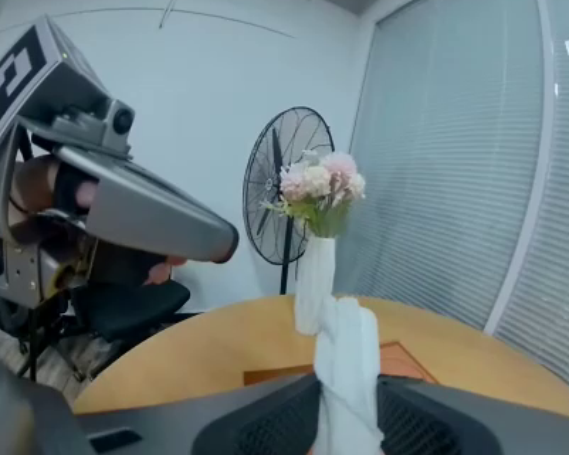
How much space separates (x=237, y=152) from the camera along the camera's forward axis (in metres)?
1.567

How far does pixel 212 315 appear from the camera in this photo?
0.503m

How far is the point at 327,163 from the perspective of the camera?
0.345 meters

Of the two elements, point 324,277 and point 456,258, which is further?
point 456,258

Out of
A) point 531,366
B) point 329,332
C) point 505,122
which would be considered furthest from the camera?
point 505,122

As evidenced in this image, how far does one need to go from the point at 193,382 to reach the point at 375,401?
33.8 cm

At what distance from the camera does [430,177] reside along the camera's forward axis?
0.791m

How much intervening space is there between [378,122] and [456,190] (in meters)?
0.762

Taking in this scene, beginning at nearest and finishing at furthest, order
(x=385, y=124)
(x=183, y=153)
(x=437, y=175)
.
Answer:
(x=437, y=175), (x=385, y=124), (x=183, y=153)

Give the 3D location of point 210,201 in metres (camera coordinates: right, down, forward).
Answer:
(-0.527, -0.187, 1.589)

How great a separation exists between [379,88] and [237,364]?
5.336 feet

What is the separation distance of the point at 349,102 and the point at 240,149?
910 millimetres

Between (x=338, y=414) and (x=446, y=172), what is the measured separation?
0.950 metres

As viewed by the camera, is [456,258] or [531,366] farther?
[456,258]

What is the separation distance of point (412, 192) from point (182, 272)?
165.3cm

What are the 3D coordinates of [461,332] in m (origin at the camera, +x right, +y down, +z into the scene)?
(0.515, 0.300, 0.436)

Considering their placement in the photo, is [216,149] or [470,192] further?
[216,149]

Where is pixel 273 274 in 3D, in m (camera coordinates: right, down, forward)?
(-0.101, 0.379, 1.762)

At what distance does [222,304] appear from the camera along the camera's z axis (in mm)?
1737

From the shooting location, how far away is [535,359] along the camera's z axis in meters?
0.261

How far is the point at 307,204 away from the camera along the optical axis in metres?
0.344

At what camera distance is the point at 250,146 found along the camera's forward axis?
1577 mm

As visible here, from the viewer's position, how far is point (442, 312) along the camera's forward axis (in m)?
0.629
